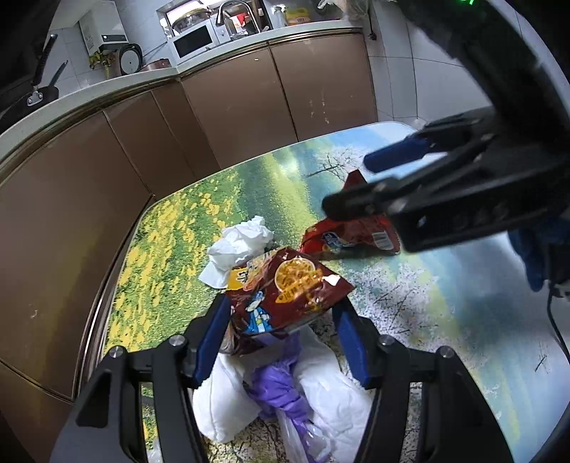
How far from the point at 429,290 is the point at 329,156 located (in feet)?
0.839

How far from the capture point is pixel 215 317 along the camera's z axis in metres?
0.093

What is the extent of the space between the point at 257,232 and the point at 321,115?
0.995m

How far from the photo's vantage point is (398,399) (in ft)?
0.146

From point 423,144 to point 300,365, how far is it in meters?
0.176

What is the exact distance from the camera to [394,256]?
17.9 centimetres

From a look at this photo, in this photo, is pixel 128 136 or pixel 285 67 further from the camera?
pixel 285 67

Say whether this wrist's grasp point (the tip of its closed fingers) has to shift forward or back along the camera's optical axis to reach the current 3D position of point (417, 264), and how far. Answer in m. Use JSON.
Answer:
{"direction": "forward", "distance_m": 0.035}

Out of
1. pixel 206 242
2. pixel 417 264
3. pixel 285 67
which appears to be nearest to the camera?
pixel 417 264

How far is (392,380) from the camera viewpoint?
5.2 centimetres

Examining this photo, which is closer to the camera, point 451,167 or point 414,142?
point 451,167

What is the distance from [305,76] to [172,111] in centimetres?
61.1

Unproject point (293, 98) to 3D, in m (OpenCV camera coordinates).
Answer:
(0.057, -0.676, 0.886)

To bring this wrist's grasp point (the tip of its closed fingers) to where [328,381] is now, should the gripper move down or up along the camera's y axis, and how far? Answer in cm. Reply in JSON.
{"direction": "down", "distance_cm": 5.5}

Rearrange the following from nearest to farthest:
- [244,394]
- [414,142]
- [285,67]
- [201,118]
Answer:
1. [244,394]
2. [414,142]
3. [285,67]
4. [201,118]

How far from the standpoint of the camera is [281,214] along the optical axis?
26.2 cm

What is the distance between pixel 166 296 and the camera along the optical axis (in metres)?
0.224

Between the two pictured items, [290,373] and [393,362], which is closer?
[393,362]

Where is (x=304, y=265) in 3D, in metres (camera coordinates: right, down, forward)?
(0.013, 0.015, 0.126)

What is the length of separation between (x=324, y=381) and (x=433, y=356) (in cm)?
7.8

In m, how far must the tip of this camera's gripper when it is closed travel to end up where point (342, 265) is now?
0.082

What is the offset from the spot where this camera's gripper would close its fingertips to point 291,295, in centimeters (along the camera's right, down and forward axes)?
(0.6, -0.4, -1.4)

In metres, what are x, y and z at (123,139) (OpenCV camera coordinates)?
(-0.427, -0.270, 0.430)

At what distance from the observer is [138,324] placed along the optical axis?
205 millimetres

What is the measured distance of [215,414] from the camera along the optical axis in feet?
0.343

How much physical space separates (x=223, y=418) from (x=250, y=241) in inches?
5.97

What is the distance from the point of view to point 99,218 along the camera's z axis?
0.345m
